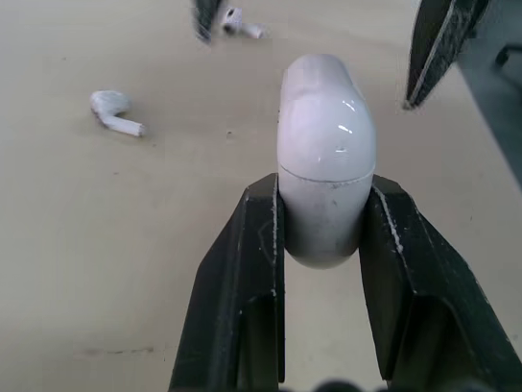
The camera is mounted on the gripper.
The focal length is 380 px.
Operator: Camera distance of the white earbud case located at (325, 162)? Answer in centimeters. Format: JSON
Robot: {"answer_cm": 7.1}
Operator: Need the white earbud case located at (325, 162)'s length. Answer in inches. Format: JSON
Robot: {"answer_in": 1.9}
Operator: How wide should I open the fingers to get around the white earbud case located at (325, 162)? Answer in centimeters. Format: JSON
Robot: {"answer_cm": 2.0}
